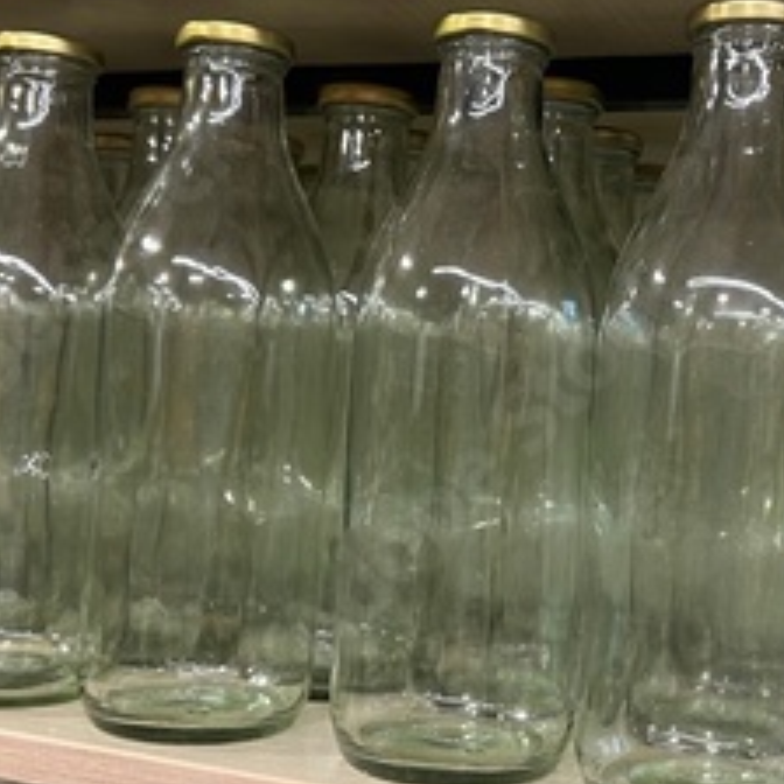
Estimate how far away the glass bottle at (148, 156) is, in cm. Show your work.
Opposite edges: (136, 87), (128, 212)
Physical size ≈ 7.9 cm
Size in pixels = √((136 − 128)² + (212 − 87)²) = 125 px
Focal length ≈ 1310 px
Depth = focal length × physical size ÷ size in pixels = 1310 × 7.9 ÷ 125 = 82.8 cm
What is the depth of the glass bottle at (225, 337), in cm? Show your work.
Opposite edges: (238, 19), (202, 740)
Physical size ≈ 37.5 cm
Size in pixels = √((238 − 202)² + (740 − 19)²) = 722 px
Depth = focal length × physical size ÷ size in pixels = 1310 × 37.5 ÷ 722 = 68.0 cm
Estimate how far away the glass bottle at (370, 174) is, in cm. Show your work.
Opposite edges: (362, 82), (347, 286)
Physical size ≈ 12.3 cm
Size in pixels = √((362 − 347)² + (286 − 82)²) = 205 px
Depth = focal length × physical size ÷ size in pixels = 1310 × 12.3 ÷ 205 = 78.6 cm
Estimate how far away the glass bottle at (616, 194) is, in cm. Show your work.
Opposite edges: (624, 128), (613, 245)
Physical size ≈ 7.1 cm
Size in pixels = √((624 − 613)² + (245 − 128)²) = 118 px
Depth = focal length × physical size ÷ size in pixels = 1310 × 7.1 ÷ 118 = 78.8 cm
